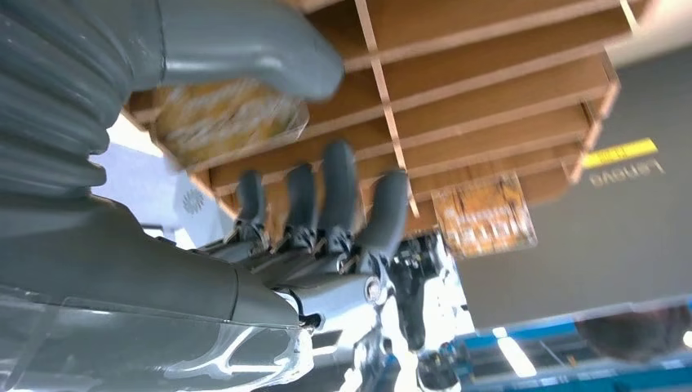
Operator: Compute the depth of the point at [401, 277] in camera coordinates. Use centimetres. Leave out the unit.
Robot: 202.4
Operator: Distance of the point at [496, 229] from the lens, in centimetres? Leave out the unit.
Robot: 22.8
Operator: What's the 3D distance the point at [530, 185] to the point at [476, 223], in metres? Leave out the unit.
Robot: 0.052
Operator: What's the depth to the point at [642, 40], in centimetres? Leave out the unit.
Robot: 36.4
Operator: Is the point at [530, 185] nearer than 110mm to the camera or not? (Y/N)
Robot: N.
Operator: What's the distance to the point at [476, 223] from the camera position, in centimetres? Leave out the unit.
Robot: 23.2
